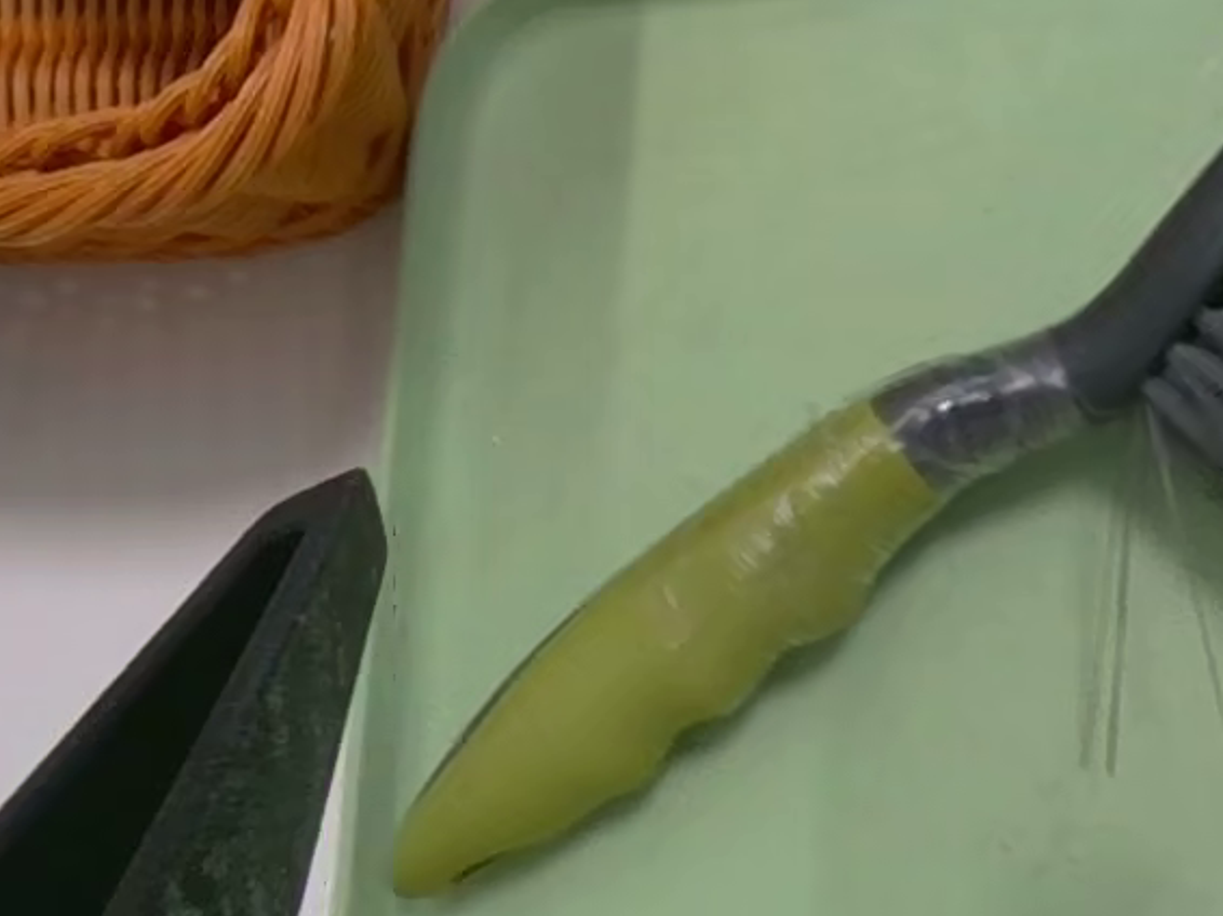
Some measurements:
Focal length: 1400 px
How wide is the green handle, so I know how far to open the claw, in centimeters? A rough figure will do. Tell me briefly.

It measures about 3 centimetres.

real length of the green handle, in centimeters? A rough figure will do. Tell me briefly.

Somewhere around 11 centimetres.

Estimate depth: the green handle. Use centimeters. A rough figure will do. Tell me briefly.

Somewhere near 22 centimetres.

